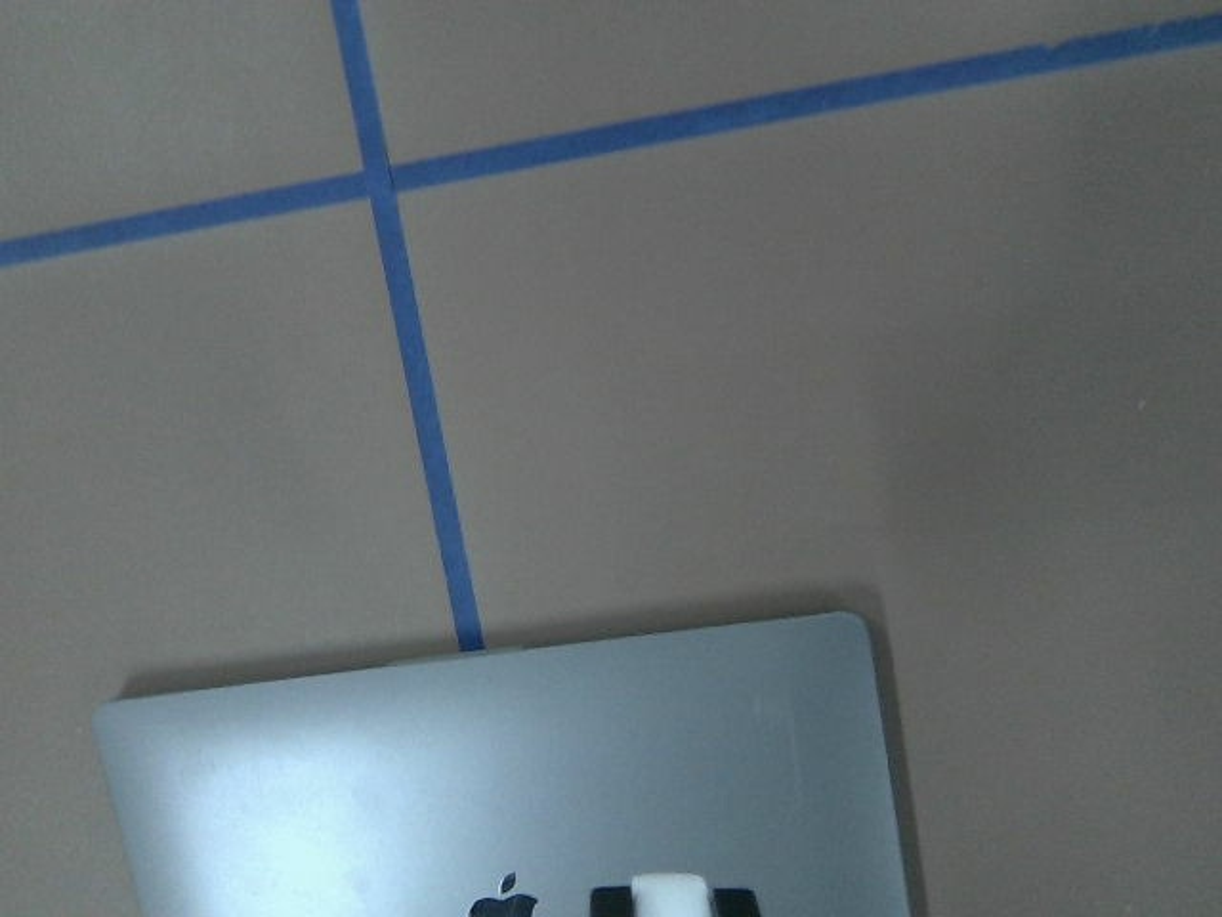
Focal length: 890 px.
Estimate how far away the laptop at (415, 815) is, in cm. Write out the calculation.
Actual size: about 30.8 cm
Edge pixels: (127, 848), (886, 762)
Size in pixels = sqrt((886 - 127)^2 + (848 - 762)^2) = 764 px
Depth = focal length * actual size / size in pixels = 890 * 30.8 / 764 = 35.9 cm
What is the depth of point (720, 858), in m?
0.340
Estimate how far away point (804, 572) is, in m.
0.332
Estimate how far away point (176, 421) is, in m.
0.348
